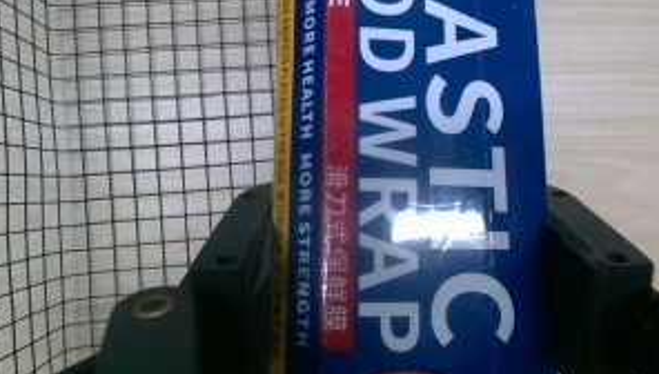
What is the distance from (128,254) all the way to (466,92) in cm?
23.0

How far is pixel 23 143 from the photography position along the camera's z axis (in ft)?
0.789

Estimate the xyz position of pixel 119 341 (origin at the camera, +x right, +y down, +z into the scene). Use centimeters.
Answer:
(-2.6, 1.9, 6.1)

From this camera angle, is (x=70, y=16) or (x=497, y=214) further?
(x=70, y=16)

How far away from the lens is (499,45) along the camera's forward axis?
0.087 meters

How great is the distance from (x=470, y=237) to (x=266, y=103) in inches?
7.97

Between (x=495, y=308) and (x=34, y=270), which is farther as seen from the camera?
(x=34, y=270)

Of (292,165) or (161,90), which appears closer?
(292,165)

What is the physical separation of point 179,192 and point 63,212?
0.061m

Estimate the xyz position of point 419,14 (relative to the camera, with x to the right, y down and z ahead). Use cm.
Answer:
(1.6, -3.1, 8.6)

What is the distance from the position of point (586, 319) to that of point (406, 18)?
58 millimetres

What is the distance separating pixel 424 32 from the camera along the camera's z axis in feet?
0.281

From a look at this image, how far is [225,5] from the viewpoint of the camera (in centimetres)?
26.5

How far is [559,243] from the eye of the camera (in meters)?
0.078

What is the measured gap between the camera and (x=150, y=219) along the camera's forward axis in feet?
0.869

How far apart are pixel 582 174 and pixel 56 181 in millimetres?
286

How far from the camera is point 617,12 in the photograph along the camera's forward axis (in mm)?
268

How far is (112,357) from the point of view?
59 millimetres

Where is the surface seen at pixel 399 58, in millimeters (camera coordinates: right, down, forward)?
(12, -22, 84)

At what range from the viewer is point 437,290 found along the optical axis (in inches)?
3.03
